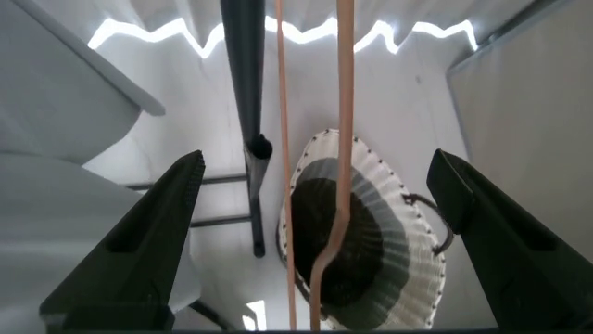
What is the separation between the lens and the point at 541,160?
965 mm

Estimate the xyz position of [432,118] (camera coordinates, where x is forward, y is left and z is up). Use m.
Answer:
(1.224, -0.578, 0.188)

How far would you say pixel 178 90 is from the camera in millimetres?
1054

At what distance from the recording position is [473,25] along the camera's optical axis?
4.128 feet

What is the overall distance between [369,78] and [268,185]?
23.31 inches

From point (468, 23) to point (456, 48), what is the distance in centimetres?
10.4

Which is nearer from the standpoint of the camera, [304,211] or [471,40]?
[304,211]

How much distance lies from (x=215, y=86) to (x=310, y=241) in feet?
2.083

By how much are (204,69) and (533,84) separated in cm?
111.7

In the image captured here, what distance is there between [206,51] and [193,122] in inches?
10.30

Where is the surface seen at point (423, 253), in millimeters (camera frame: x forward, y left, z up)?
(719, -321, -217)

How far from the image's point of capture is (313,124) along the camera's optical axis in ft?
3.690

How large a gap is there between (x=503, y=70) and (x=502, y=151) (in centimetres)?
29.4

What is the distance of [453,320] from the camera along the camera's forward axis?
108.3 cm

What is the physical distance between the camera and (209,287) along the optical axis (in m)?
0.990

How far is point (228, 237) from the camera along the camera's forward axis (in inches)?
40.20

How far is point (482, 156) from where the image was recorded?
1.169m

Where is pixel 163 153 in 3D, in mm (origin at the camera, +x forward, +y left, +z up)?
(1021, 436, 36)

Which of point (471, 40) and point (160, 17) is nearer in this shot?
point (160, 17)

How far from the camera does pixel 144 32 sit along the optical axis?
1.022 metres

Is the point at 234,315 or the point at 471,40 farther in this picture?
the point at 471,40
